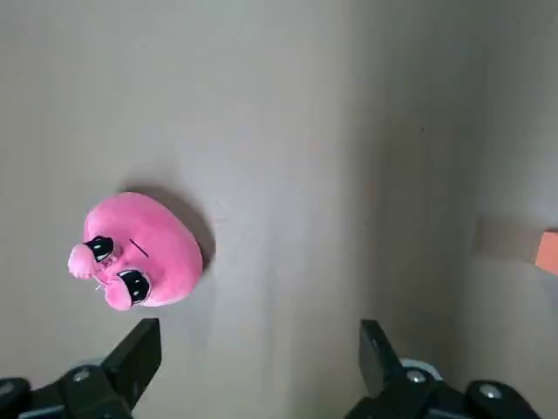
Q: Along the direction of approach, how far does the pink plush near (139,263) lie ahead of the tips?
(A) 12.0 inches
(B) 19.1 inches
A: (A) 12.0 inches
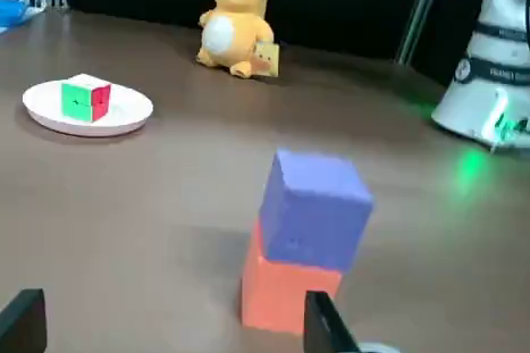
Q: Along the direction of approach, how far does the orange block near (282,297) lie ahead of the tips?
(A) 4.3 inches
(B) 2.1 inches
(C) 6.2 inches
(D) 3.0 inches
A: (C) 6.2 inches
